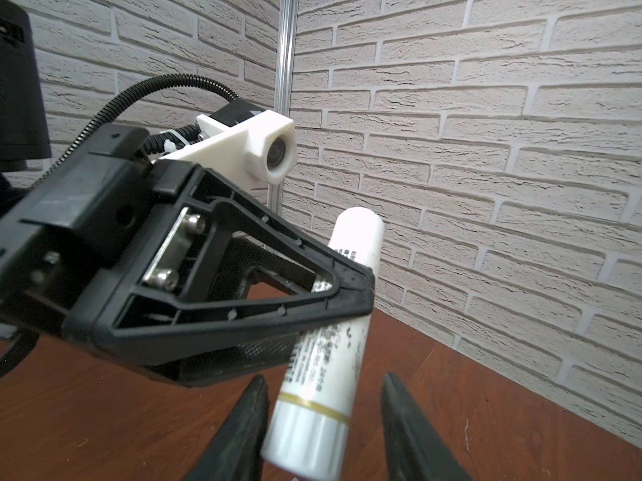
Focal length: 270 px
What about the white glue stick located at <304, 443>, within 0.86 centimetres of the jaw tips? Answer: no
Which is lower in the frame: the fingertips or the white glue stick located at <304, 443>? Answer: the white glue stick located at <304, 443>
